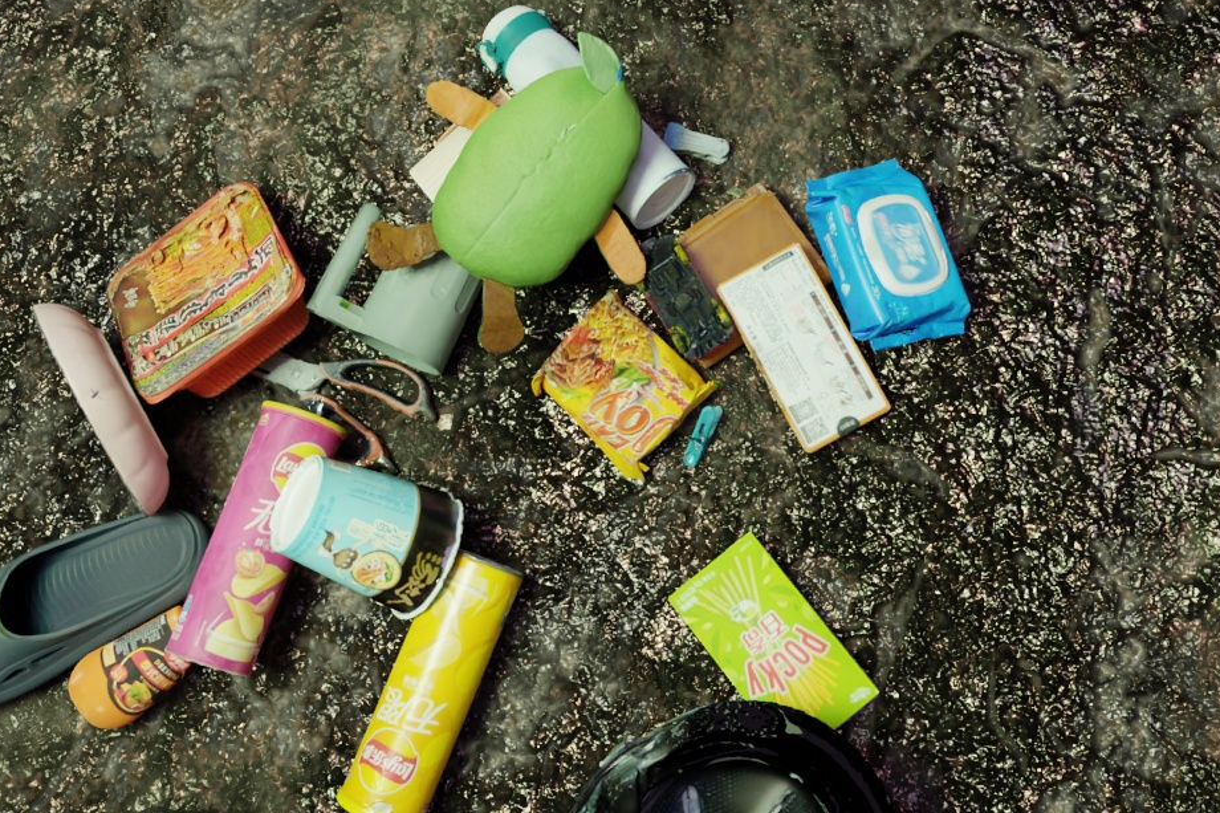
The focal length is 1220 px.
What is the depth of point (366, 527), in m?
0.89
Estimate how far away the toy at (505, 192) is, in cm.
96.2
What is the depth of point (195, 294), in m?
0.99
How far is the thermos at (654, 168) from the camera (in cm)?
103.9
